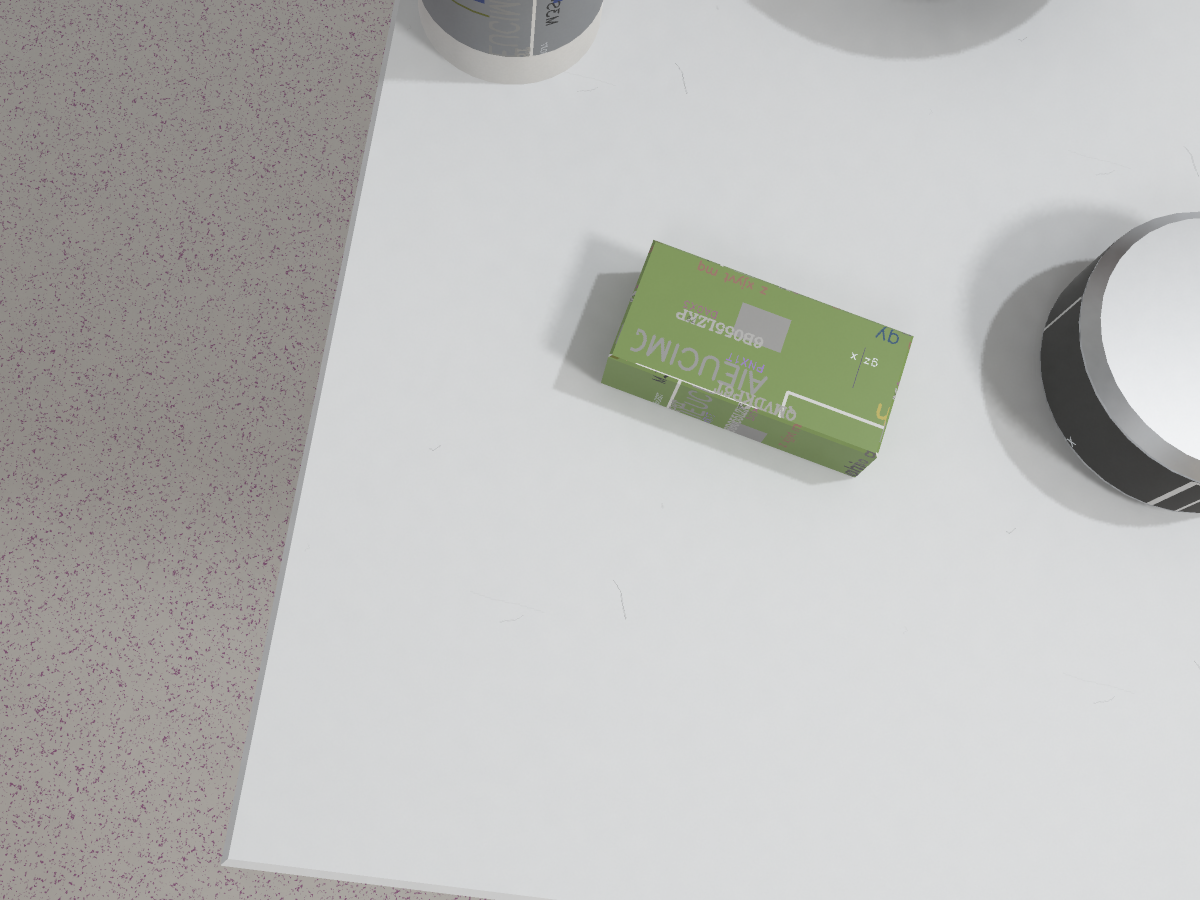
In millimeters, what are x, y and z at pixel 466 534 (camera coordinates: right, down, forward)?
(-38, 24, 350)

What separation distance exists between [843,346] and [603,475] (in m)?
0.078

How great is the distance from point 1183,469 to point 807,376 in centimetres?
10.6

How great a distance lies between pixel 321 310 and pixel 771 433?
1052 mm

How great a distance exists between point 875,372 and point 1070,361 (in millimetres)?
58

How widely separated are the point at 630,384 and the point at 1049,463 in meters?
0.129

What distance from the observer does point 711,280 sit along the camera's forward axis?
355 millimetres

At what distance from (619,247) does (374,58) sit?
45.33 inches

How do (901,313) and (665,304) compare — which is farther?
(901,313)

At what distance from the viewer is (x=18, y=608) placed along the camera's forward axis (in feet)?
4.000

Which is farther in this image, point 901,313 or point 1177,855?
point 901,313

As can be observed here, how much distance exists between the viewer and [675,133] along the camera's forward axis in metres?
0.393

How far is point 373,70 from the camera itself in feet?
4.680

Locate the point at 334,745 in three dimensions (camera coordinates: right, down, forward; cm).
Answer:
(-7.1, 7.9, 33.1)

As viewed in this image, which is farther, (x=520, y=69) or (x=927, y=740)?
(x=520, y=69)

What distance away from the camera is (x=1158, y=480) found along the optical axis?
35.1cm

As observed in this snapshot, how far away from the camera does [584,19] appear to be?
377 millimetres

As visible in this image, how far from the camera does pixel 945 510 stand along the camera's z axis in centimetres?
36.6

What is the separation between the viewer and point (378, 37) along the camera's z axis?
56.67 inches

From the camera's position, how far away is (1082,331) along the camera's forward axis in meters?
0.352

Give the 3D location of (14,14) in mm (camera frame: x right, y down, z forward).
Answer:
(-661, -492, 1404)
